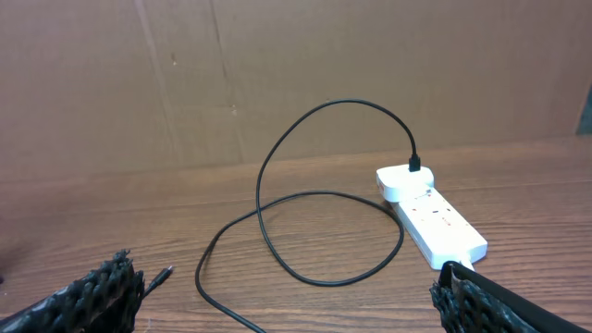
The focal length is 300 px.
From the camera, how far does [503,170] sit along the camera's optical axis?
48.6cm

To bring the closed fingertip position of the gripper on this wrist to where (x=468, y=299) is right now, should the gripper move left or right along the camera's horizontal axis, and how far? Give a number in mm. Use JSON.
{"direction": "right", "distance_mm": 47}

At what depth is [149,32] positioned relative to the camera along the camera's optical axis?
56.9 centimetres

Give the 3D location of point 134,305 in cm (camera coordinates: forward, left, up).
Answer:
(9.0, 4.8, -4.3)

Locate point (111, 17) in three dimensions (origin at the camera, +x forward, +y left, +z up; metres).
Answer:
(0.565, 0.346, 0.281)

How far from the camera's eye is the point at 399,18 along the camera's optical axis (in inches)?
20.48

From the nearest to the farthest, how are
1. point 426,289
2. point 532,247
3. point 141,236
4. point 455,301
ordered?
point 455,301 → point 426,289 → point 532,247 → point 141,236

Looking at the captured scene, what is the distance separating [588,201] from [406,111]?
298 mm

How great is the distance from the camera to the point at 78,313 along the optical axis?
0.218ft

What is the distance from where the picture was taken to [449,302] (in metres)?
0.089

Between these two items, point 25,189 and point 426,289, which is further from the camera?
point 25,189

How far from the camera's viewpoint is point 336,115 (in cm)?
60.1

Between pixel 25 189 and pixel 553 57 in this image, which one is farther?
pixel 25 189

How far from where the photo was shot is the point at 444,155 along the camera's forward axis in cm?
56.2

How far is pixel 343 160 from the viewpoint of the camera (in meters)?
0.600

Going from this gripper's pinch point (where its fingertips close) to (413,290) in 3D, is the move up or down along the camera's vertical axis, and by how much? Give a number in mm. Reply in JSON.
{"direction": "down", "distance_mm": 92}

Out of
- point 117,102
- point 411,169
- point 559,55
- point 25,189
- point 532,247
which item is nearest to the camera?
point 532,247

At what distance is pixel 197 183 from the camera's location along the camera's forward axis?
1.940 feet

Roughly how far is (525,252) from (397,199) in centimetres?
14.7

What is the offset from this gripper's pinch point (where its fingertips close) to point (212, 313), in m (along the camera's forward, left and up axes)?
(0.215, 0.084, -0.119)

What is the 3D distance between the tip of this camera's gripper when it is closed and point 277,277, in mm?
264

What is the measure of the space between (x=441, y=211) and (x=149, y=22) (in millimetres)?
592

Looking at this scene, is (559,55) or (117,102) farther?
(117,102)

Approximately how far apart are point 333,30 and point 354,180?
0.888ft

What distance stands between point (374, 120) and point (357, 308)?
0.395 meters

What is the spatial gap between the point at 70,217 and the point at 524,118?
0.867m

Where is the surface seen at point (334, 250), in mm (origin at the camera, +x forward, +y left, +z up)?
(370, -50, -105)
